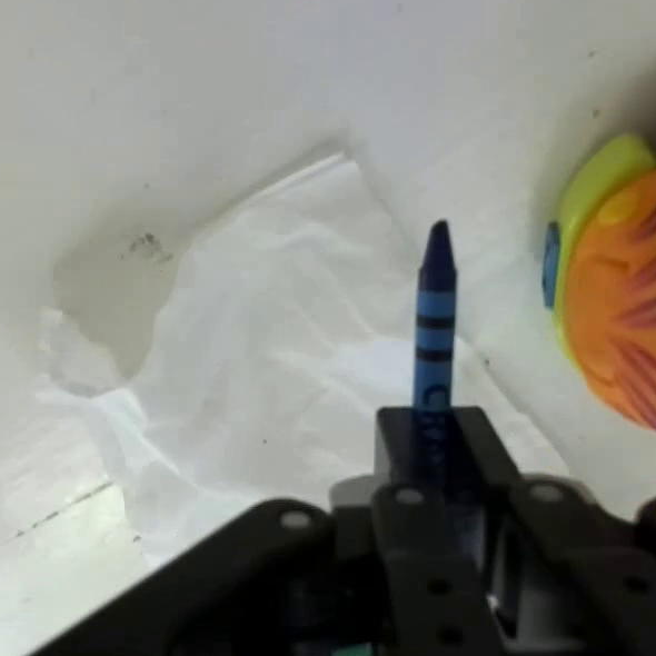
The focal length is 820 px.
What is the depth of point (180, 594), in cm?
10.2
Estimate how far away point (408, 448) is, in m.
0.146
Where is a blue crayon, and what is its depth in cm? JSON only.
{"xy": [435, 274], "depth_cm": 15.8}
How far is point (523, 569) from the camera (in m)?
0.122
